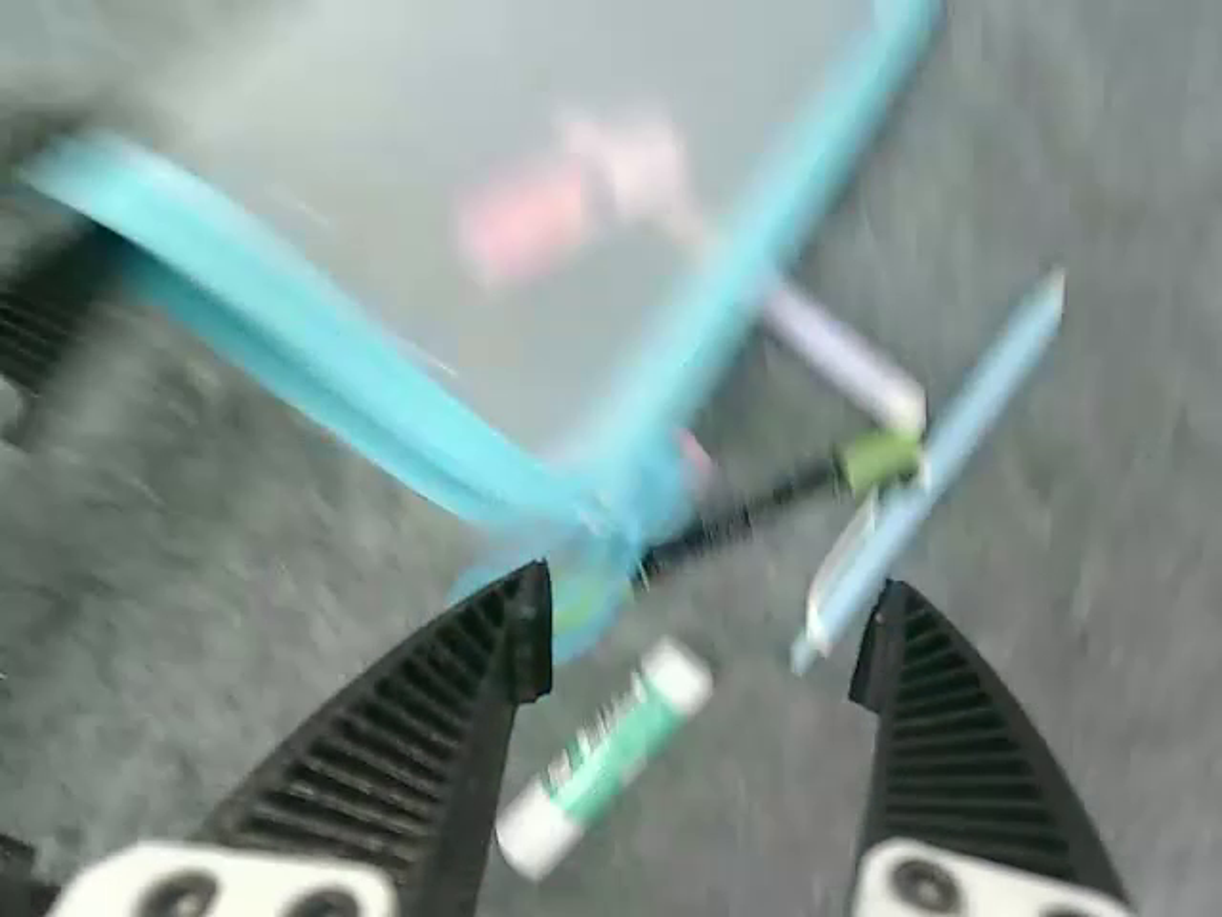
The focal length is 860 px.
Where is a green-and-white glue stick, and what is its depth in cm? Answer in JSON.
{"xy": [541, 826], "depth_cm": 27.6}
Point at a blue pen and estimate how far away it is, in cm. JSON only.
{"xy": [846, 587], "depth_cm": 27.2}
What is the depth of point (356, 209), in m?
0.26
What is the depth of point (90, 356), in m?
0.26
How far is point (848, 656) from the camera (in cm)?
27.5
